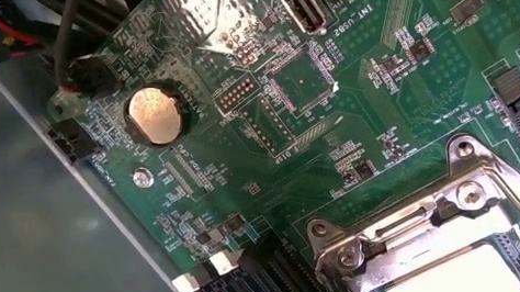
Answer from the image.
<question>Which side of the hinge screw near <346, 257>, right or left from the camera's view, can a gripper come in from sideways with no risk of bumping the coin battery near <155, 115>?
a: left
b: right</question>
<answer>b</answer>
<question>Would pushing the coin battery near <155, 115> away from the hinge screw near <346, 257> send it rightward in this image?
a: no
b: yes</question>
<answer>a</answer>
